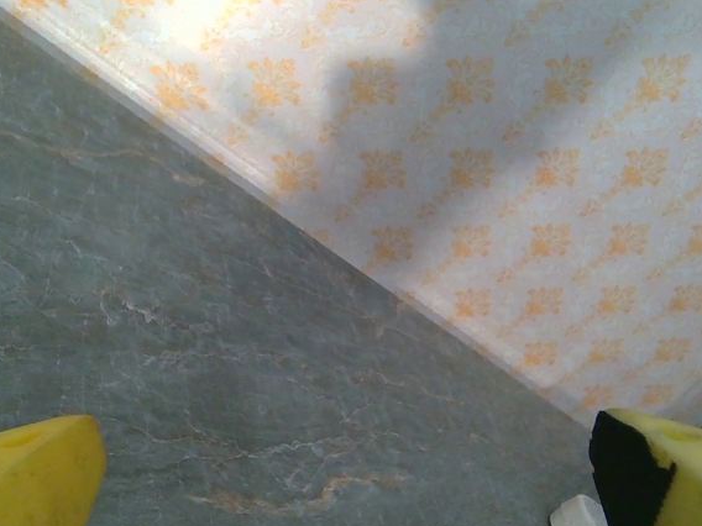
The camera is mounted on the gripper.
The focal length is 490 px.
**Question:** How do point [292, 21] and point [585, 180] compare, which is closer to the camera?
[1] point [585, 180] [2] point [292, 21]
**Answer:** 2

**Question:** how far behind point [321, 361], depth-wise, is point [618, 190]?
[1] 5.7 inches [2] 2.8 inches
**Answer:** 1

**Question:** Camera distance of point [121, 203]?
[1] 2.2 inches [2] 7.7 inches [3] 4.1 inches [4] 14.2 inches
**Answer:** 4

**Question:** ok so point [239, 453] and point [231, 16], which one is further away from the camera in this shot
[1] point [231, 16] [2] point [239, 453]
**Answer:** 1

